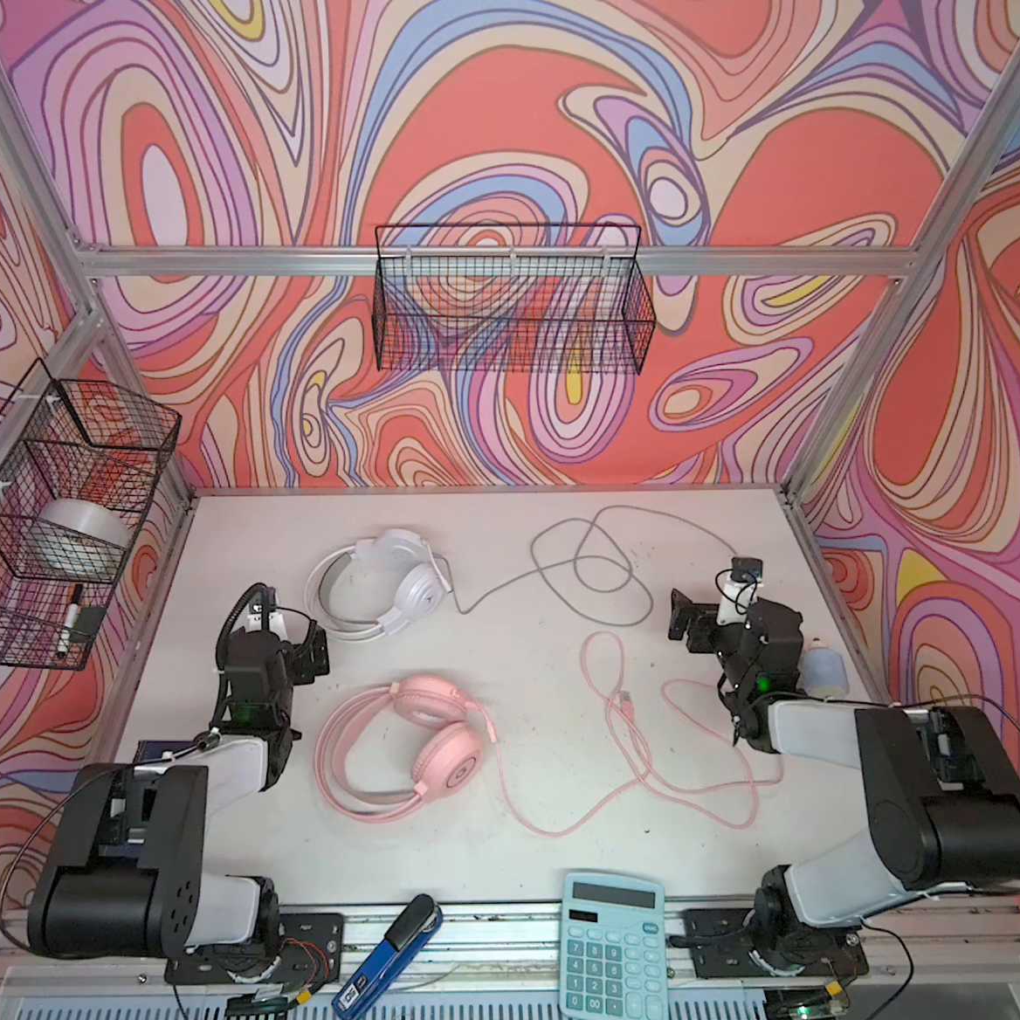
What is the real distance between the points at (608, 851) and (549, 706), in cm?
20.9
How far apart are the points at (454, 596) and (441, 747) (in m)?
0.26
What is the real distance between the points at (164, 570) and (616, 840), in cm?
88.8
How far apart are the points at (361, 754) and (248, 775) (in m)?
0.29
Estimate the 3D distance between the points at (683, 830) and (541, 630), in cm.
34.9
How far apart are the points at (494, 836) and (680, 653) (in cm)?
40.9
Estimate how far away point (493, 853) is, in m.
0.82
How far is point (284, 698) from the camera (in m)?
0.76
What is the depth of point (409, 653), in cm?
101.8
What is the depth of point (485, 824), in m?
0.84
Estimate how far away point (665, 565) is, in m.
1.13
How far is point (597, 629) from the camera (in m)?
1.04
